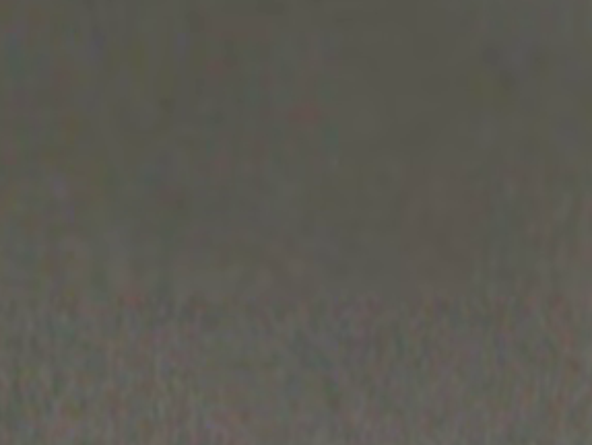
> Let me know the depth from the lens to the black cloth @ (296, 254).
27.0 cm
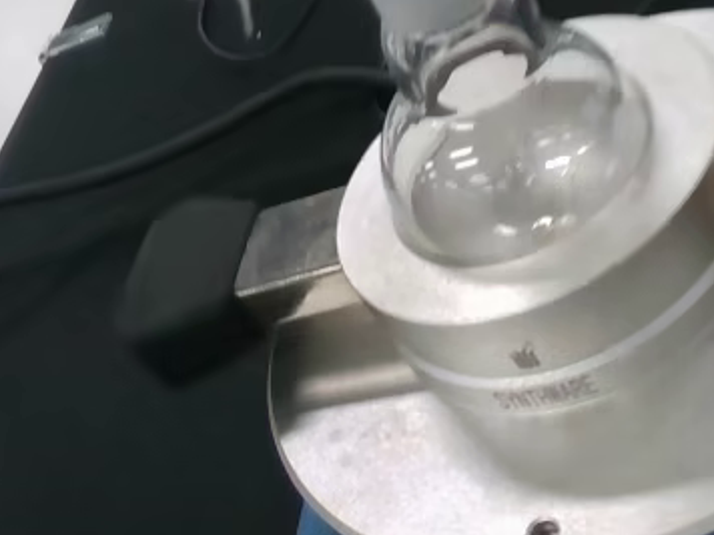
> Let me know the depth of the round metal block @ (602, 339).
20.9 cm
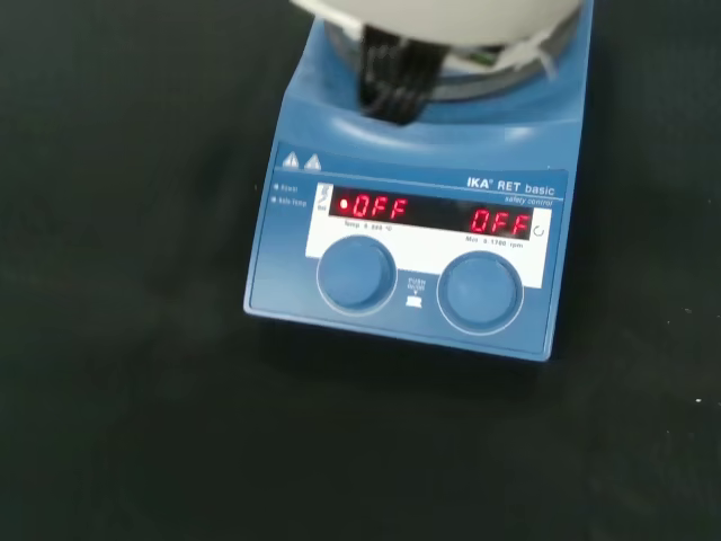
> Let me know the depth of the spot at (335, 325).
34.9 cm
